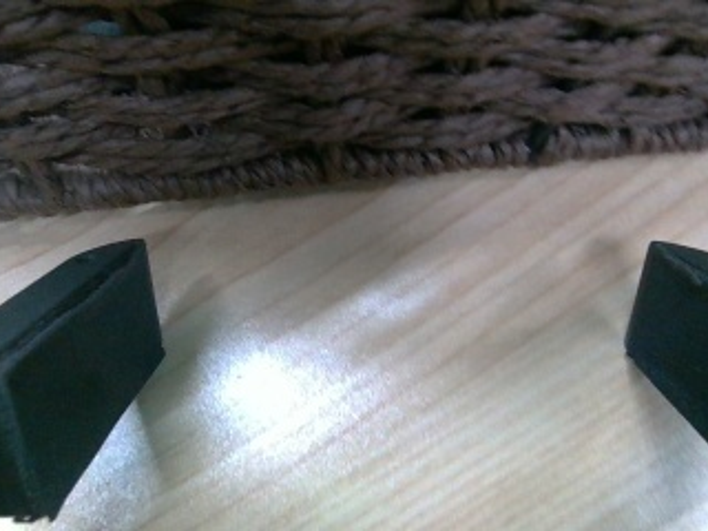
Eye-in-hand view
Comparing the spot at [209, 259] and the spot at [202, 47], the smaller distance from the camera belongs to the spot at [202, 47].
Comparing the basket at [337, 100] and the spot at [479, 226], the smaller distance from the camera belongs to the basket at [337, 100].
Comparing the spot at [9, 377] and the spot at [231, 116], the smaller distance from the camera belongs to the spot at [9, 377].
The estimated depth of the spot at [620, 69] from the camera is 8 centimeters.
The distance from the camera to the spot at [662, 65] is 8 centimeters.
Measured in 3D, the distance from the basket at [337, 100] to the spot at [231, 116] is 2 centimeters.
